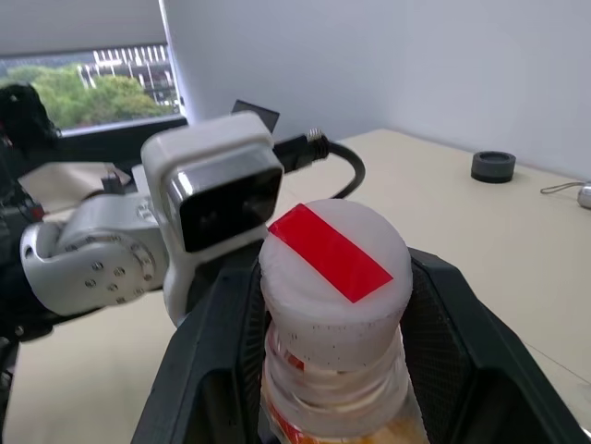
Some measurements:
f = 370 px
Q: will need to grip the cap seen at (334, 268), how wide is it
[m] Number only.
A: 0.032
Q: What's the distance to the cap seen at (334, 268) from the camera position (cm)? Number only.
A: 7.7
